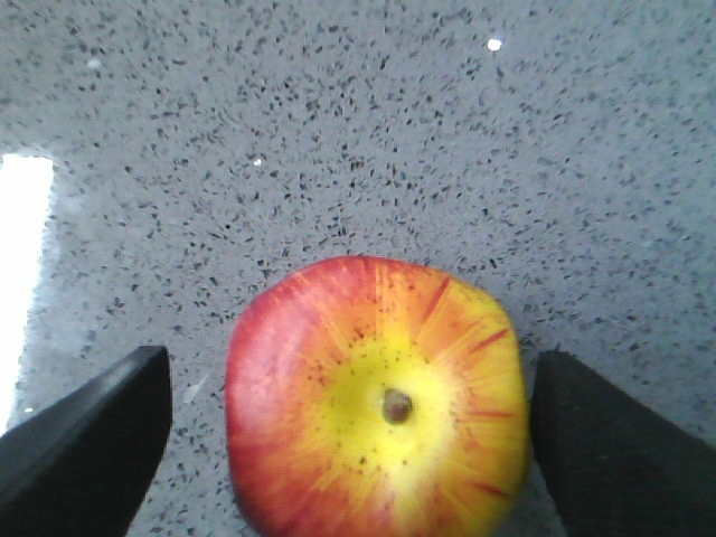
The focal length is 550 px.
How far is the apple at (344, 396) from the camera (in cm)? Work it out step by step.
Physical size ≈ 5.9 cm
Edge pixels: (226, 396), (525, 396)
Size in pixels = 525 - 226 = 299 px
Depth = focal length · physical size / size in pixels = 550 · 5.9 / 299 = 10.9 cm
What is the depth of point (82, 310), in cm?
16.4
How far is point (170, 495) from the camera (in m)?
0.16
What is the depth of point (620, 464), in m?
0.08
